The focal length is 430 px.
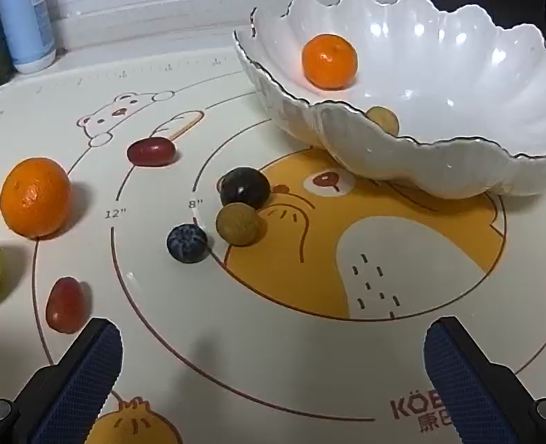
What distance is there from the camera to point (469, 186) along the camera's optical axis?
7.89 inches

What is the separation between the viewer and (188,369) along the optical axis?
0.175 metres

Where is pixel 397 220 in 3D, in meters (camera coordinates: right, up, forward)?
(0.072, 0.001, 0.240)

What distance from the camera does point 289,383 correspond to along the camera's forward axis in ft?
0.555

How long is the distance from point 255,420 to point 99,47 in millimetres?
493

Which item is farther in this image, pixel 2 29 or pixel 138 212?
pixel 2 29

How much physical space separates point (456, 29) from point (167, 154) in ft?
0.989

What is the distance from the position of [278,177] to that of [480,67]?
24.0 centimetres

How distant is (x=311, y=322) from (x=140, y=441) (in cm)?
9.3

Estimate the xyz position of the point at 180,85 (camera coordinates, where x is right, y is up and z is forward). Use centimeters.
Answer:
(-8.7, 12.8, 37.9)

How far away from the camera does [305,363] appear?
176 millimetres

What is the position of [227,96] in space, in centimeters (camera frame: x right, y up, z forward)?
(-4.0, 10.9, 35.7)

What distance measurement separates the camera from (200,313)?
19.7cm

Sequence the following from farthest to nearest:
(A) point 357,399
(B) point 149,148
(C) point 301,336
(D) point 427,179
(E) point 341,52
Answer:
(E) point 341,52 > (B) point 149,148 > (D) point 427,179 > (C) point 301,336 > (A) point 357,399

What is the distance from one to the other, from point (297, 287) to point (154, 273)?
0.244 feet

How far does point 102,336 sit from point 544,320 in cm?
20.1

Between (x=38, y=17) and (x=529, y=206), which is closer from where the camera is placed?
(x=529, y=206)

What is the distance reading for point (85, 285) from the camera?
0.209m

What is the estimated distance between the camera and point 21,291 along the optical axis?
20.4 cm

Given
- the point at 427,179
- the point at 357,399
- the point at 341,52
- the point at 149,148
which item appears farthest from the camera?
the point at 341,52

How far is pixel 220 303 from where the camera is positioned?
0.201 metres

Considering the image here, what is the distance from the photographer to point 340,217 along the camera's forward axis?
0.243 metres

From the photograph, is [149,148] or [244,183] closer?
[244,183]
